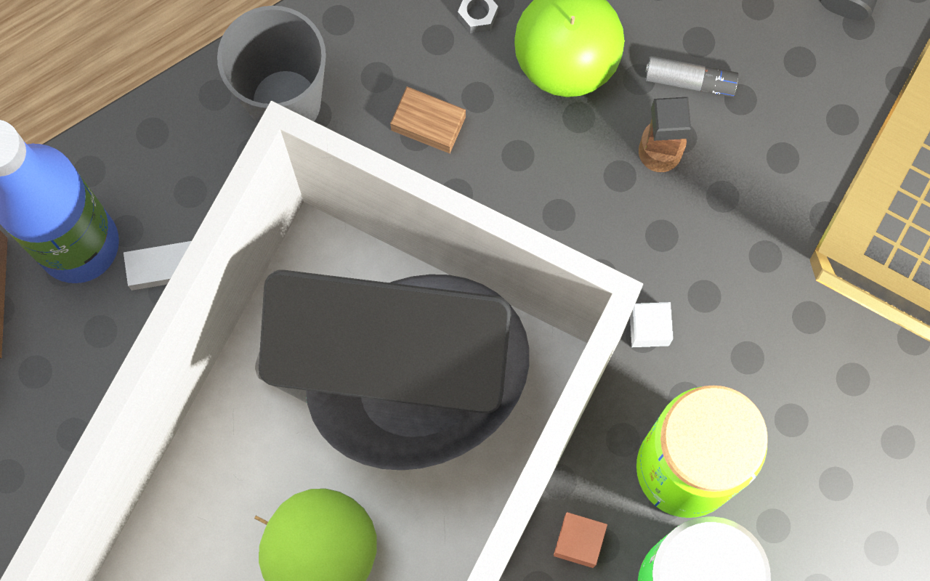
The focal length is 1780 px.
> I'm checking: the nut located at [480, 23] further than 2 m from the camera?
No
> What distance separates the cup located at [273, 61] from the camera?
The distance between the lens and the cup located at [273, 61] is 1.29 m.
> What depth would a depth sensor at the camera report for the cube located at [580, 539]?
The camera is separated from the cube located at [580, 539] by 1.20 m.
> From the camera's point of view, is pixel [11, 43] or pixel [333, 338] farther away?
For pixel [333, 338] versus pixel [11, 43], the deeper object is pixel [11, 43].
